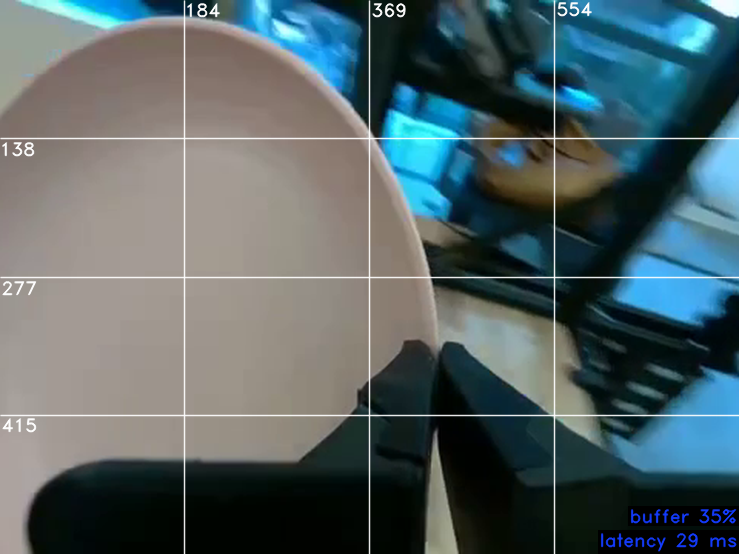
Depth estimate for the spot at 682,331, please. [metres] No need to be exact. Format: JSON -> {"estimate_m": 0.75}
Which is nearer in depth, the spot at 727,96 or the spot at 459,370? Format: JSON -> {"estimate": "spot at 459,370"}
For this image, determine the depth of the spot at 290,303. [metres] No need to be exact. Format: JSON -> {"estimate_m": 0.14}
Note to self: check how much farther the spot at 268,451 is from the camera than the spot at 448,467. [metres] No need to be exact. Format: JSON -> {"estimate_m": 0.06}
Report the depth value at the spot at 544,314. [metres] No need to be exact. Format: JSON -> {"estimate_m": 0.74}
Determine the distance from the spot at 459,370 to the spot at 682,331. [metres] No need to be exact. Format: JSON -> {"estimate_m": 0.81}
